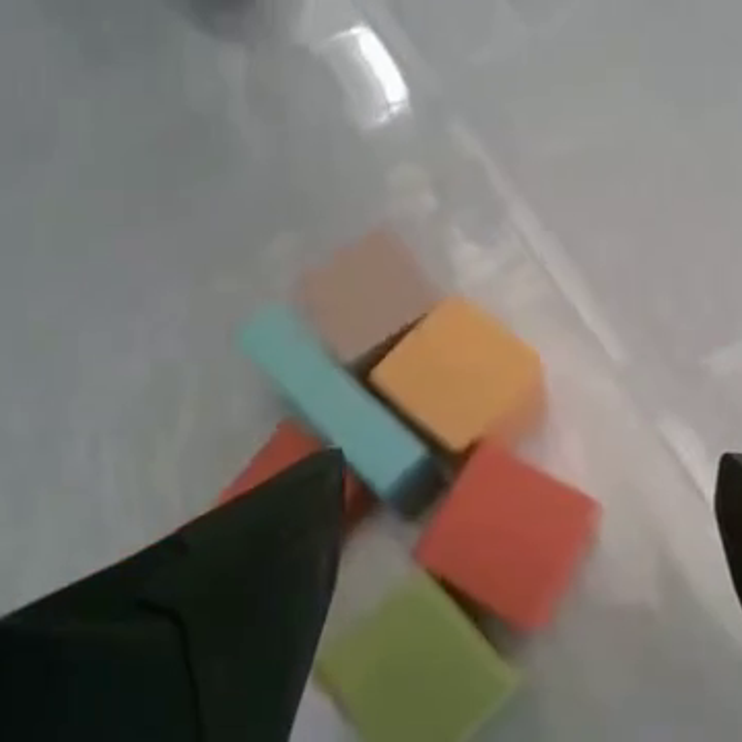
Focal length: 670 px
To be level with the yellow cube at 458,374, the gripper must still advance 0.051 m.
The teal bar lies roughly 0.066 m from the fingertips.
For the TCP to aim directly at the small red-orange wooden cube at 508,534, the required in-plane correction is 0.003 m to the left and 0.031 m down.
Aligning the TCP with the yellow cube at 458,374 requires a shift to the left.
